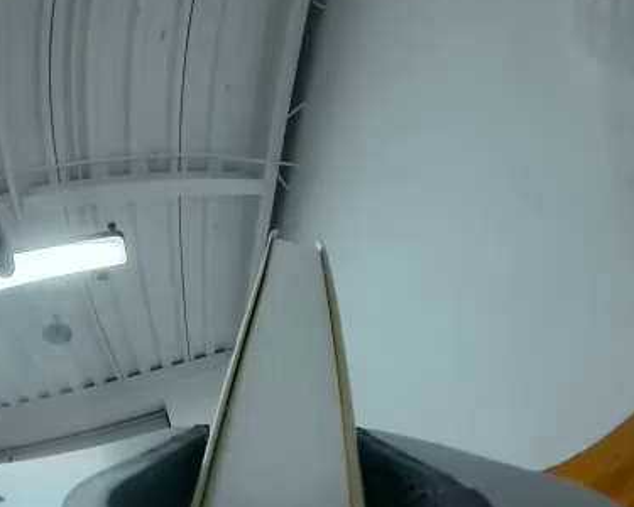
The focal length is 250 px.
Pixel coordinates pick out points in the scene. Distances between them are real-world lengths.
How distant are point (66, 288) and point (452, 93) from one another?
7.650 ft

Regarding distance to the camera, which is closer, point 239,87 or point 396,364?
point 396,364

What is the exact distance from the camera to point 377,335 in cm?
126.7

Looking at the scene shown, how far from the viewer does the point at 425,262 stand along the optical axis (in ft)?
3.432

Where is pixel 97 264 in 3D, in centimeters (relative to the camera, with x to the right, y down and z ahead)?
(-115.7, 0.9, 107.7)

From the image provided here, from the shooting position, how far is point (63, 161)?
0.987 meters

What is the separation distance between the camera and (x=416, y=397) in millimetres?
1091

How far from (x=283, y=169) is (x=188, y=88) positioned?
2.536 feet

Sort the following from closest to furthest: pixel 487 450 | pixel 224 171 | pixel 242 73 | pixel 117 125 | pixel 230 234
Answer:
pixel 487 450 → pixel 117 125 → pixel 242 73 → pixel 224 171 → pixel 230 234

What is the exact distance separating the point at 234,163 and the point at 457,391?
178.9cm

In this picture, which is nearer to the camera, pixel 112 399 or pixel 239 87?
pixel 239 87

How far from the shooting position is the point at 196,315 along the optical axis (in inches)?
81.40

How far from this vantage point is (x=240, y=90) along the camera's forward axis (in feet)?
4.680

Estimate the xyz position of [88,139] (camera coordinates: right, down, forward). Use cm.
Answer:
(-117.0, -67.6, 103.5)

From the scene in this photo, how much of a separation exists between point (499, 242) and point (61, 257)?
1.902 meters

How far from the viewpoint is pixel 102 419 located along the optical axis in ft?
5.022

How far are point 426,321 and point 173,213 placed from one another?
63.36 inches

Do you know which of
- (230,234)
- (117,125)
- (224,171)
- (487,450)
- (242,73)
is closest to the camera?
(487,450)

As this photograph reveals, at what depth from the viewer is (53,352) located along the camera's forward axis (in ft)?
4.266

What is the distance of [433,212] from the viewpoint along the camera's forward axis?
39.29 inches

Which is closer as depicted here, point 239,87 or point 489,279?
point 489,279

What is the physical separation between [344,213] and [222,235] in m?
0.978

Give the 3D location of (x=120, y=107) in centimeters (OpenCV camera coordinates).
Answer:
(-98.9, -83.1, 107.6)
